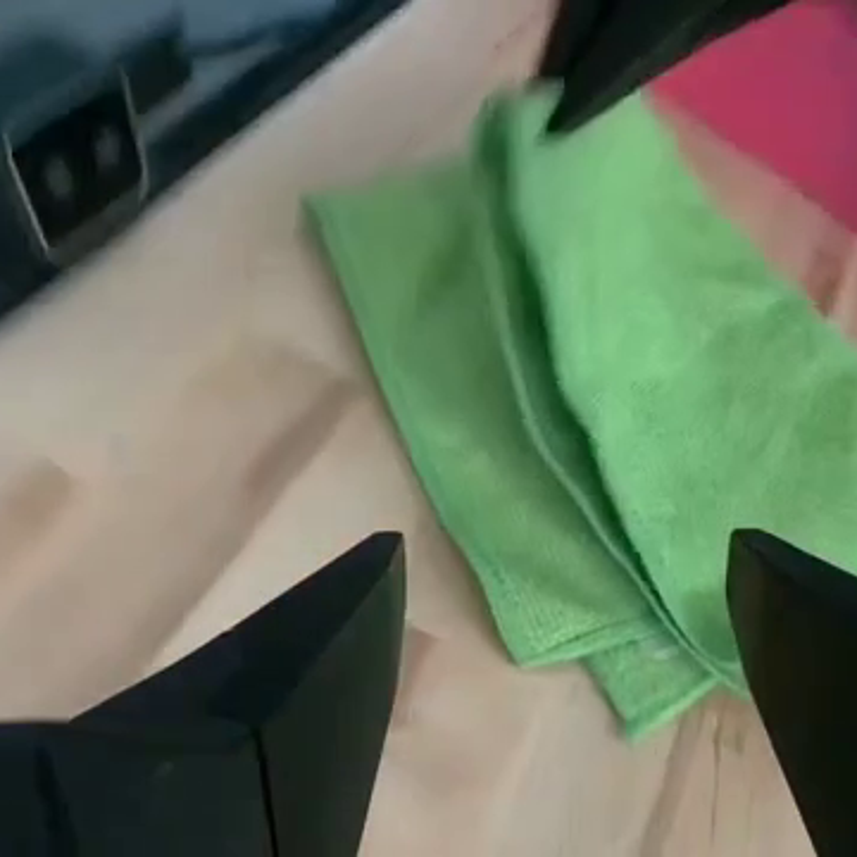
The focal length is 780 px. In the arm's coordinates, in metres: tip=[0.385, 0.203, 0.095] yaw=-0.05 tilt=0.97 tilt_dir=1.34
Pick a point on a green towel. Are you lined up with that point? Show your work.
Green towel: at (639, 405)
Going straight down, the gripper lands at: (444, 725)
Error right in the picture ≈ 0.055 m
Error up in the picture ≈ 0.097 m
Picture right, in the arm's axes = (cos(yaw), sin(yaw)) = (cos(-0.05), sin(-0.05)) = (0.999, -0.050)
Picture up, in the arm's axes = (-sin(yaw), cos(yaw)) = (0.050, 0.999)
Move = error right × picture right + error up × picture up = 0.055 × (0.999, -0.050) + 0.097 × (0.050, 0.999) = (0.060, 0.094) m
New position = tip + move = (0.385, 0.203) + (0.060, 0.094) = (0.445, 0.297) m
Distance to move = √(0.060² + 0.094²) = 0.112 m
Lined up (within 0.02 m)? 0.112 ≥ 0.02, so no
